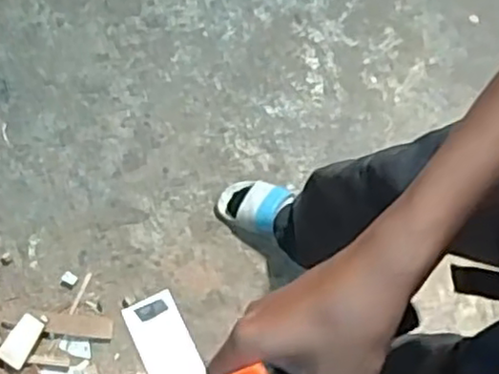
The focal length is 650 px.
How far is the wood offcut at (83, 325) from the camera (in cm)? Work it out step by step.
Opposite edges: (45, 324), (113, 328)
Actual span ≈ 13.5 cm
Apparent span = √((113 - 45)² + (328 - 324)²) = 68 px
Depth = focal length · actual span / apparent span = 650 · 13.5 / 68 = 129.0 cm
